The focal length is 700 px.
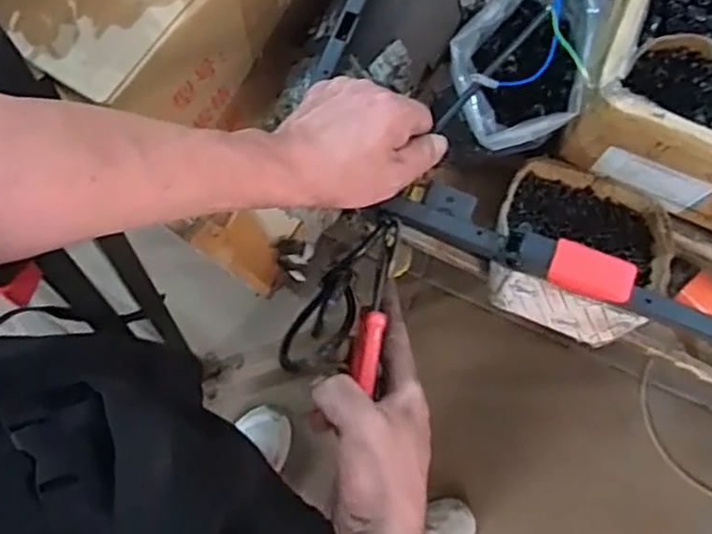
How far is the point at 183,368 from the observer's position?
0.96 meters

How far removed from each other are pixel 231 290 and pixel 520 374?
572 mm

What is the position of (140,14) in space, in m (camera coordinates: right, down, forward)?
(-0.165, -0.194, 0.510)

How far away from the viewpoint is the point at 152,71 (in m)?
0.52

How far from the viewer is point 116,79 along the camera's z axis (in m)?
0.50

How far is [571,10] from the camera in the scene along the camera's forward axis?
648mm

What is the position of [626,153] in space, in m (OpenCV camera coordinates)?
(0.250, -0.107, 0.630)

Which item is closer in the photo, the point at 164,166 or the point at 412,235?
the point at 164,166

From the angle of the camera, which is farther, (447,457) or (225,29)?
(447,457)

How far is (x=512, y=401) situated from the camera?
1320 mm

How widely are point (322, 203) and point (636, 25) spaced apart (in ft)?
1.07

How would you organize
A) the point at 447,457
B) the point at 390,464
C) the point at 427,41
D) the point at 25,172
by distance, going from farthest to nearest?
the point at 447,457, the point at 427,41, the point at 390,464, the point at 25,172

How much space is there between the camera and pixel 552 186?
0.71m

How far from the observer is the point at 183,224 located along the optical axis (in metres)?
0.77

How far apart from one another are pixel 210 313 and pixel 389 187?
3.198ft

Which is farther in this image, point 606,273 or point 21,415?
point 606,273

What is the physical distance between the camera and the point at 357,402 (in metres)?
0.48

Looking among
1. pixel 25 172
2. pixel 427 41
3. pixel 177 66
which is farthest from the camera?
pixel 427 41

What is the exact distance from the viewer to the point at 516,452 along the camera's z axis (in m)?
1.29

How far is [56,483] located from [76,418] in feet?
0.13

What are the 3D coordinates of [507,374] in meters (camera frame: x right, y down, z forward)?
(0.282, 0.188, 1.334)

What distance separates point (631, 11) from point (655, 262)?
0.811ft

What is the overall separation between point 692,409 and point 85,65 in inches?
49.97
